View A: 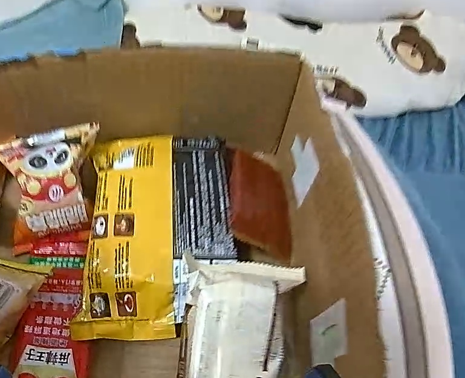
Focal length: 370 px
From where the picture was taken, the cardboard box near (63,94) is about 26.0 cm away.
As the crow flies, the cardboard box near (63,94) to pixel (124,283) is 15.3 cm.
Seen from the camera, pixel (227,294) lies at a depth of 20.2 cm.
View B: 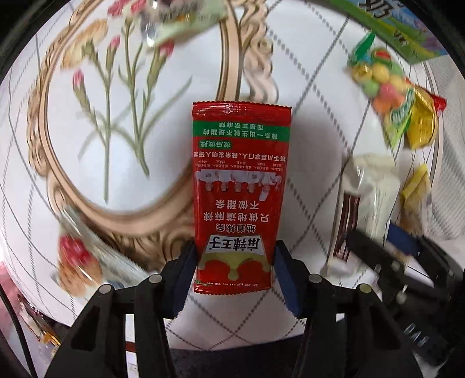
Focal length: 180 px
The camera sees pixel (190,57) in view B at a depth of 7.8 cm.
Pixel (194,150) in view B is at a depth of 8.6 cm.
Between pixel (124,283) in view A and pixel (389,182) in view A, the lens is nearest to pixel (124,283) in view A.
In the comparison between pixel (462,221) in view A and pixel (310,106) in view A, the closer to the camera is pixel (310,106) in view A.
